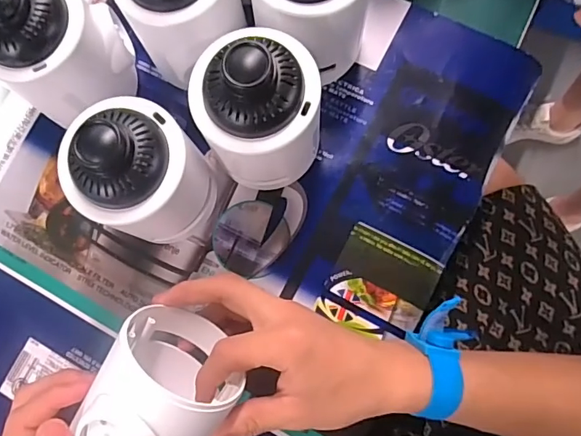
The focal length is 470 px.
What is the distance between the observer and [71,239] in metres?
0.35

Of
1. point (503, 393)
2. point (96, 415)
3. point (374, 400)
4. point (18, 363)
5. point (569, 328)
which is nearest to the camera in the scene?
point (96, 415)

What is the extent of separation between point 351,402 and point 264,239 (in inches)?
5.00

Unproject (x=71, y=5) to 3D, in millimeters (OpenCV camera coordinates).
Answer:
(-130, -127, 271)

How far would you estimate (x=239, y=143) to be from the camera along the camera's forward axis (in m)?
0.26

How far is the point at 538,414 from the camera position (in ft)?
0.98

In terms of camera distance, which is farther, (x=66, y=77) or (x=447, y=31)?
(x=447, y=31)

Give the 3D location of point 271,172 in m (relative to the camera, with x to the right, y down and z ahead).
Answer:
(-0.014, -0.032, 0.325)

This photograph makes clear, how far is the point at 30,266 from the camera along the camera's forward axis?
348 mm

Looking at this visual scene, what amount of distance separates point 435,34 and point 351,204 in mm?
141

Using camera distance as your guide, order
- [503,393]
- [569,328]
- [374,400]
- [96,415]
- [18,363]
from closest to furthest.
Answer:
[96,415] → [374,400] → [503,393] → [18,363] → [569,328]

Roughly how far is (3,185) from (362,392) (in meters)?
0.31

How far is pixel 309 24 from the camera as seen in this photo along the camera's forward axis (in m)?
0.28

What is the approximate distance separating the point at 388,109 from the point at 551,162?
895mm

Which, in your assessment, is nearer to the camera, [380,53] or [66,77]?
[66,77]

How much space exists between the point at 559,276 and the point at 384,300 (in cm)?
18.5

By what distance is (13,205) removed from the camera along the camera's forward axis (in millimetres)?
355

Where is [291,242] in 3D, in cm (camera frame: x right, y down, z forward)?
(0.0, 1.8, 34.4)

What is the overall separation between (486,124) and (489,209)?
0.400 feet

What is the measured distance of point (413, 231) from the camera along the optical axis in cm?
34.3

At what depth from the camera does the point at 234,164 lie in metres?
0.32

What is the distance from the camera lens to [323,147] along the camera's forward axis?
1.150 ft

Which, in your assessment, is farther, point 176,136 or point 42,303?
point 42,303
